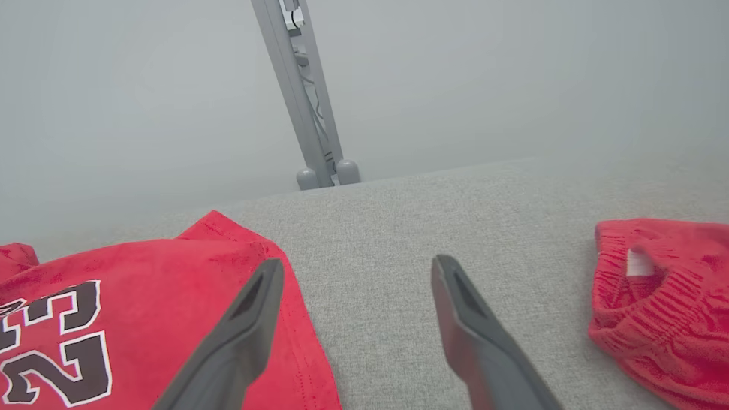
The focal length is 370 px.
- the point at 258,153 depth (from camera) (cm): 66
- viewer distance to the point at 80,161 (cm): 67
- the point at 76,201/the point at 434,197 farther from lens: point at 76,201
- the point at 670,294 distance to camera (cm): 15
